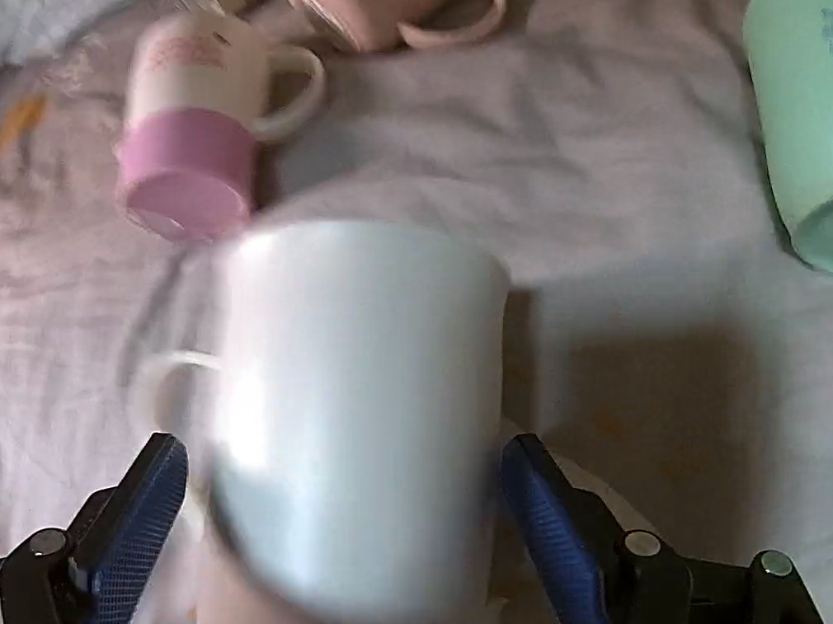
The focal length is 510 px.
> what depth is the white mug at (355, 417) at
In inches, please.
about 3.8 inches
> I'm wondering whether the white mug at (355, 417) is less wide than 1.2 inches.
no
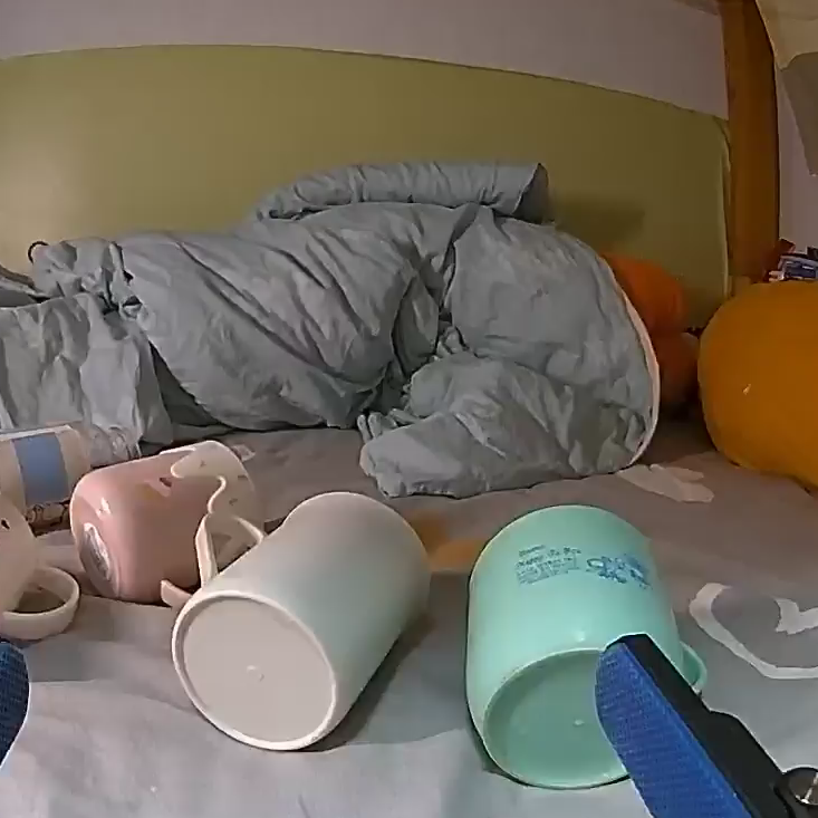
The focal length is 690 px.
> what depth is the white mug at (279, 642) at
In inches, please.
about 9.5 inches
